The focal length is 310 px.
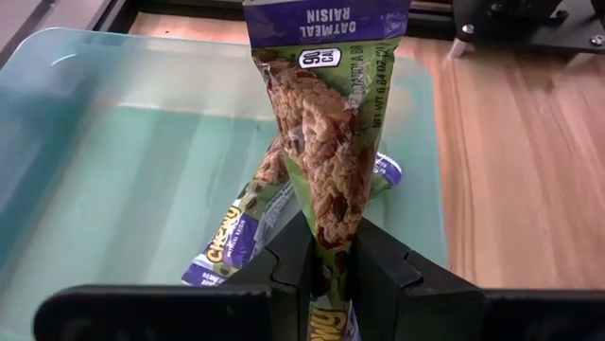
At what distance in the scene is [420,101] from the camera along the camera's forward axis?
0.258 m

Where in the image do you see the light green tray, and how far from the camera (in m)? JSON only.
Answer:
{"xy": [112, 142], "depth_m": 0.232}

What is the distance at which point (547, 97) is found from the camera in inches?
10.46

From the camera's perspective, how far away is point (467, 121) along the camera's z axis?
254 mm

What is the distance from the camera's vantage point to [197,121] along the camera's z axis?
9.59 inches

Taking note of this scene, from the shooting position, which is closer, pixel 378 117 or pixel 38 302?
pixel 378 117

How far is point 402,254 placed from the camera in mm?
72

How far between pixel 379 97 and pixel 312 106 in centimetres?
1.8

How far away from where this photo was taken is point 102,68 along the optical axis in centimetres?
22.7

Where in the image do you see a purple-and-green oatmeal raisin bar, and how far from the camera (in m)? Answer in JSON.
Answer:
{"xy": [325, 113], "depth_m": 0.077}

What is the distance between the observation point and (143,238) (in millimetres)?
205

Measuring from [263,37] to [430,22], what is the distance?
263mm

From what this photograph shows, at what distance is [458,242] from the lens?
0.684 ft

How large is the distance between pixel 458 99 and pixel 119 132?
0.282 m

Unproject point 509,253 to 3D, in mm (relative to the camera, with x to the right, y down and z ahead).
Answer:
(139, 54, 205)

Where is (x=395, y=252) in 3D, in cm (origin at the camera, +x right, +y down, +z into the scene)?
(2.2, 1.9, 7.3)

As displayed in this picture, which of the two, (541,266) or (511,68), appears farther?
(511,68)

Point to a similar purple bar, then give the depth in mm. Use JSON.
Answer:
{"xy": [232, 247], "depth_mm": 178}

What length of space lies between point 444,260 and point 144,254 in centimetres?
19.9
